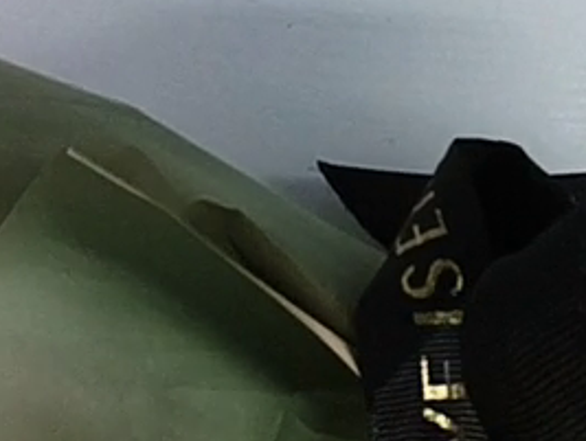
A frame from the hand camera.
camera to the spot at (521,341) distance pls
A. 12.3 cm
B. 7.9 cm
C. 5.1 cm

B

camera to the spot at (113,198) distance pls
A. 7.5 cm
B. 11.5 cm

B

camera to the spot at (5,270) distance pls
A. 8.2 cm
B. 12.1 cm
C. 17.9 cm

B

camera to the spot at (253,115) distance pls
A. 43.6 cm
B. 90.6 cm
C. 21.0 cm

C

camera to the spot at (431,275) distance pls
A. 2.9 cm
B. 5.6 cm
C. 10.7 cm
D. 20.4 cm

C

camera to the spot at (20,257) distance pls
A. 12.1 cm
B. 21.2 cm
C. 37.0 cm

A

